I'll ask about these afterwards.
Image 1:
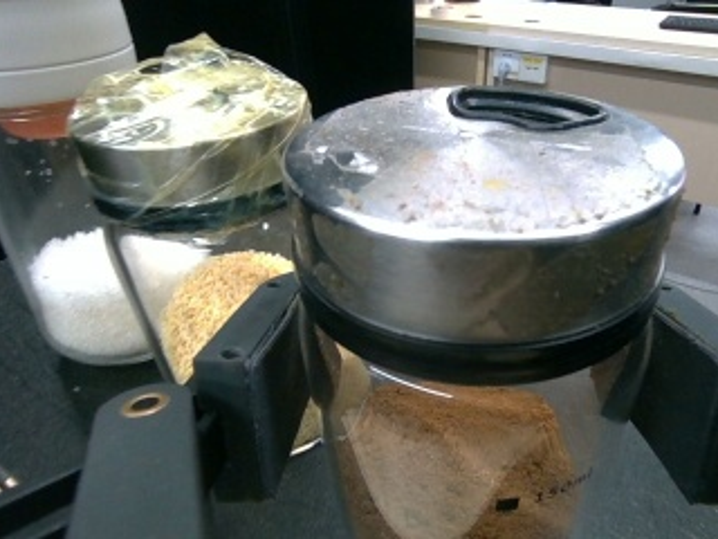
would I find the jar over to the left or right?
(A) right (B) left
B
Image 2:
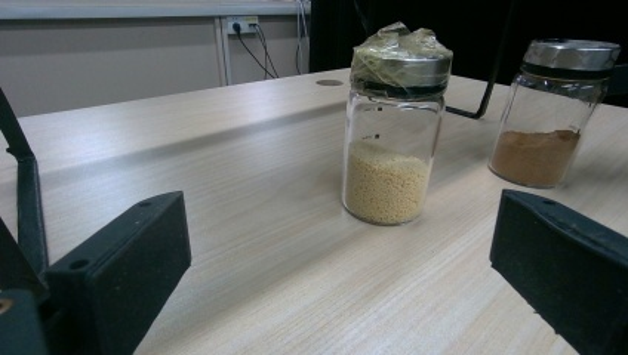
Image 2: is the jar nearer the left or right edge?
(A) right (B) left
A
